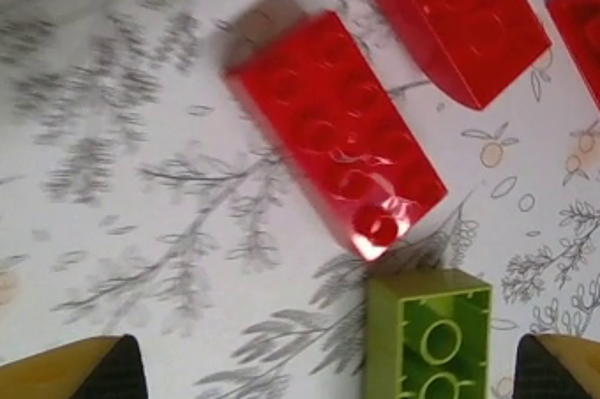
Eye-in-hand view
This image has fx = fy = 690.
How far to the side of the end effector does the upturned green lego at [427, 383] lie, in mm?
30 mm to the right.
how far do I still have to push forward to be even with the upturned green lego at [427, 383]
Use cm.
Around 7.5 cm.
